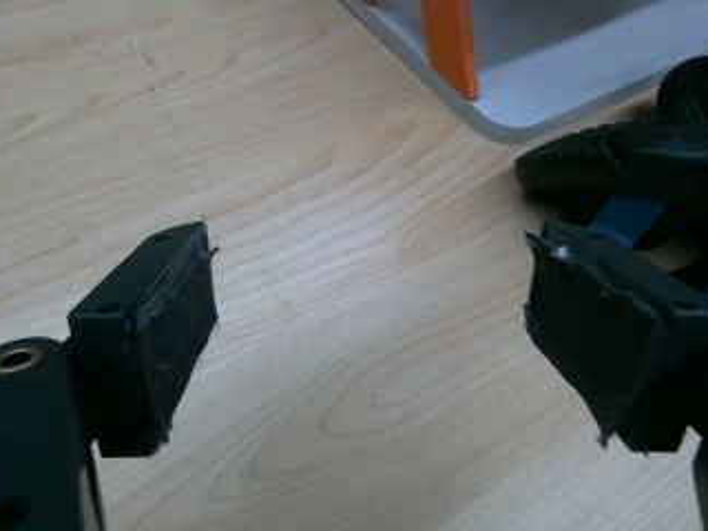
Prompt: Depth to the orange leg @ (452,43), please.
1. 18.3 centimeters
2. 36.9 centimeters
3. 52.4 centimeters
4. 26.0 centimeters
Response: 4

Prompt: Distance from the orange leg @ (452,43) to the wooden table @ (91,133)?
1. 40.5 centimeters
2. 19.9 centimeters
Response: 2

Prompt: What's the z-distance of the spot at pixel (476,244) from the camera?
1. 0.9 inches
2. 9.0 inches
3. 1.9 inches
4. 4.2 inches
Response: 2

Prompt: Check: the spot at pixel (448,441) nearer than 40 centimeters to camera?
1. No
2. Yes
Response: 2

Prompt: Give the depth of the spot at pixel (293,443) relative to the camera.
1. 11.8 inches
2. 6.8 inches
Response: 2

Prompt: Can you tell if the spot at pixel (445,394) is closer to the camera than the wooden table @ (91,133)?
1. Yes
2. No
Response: 1

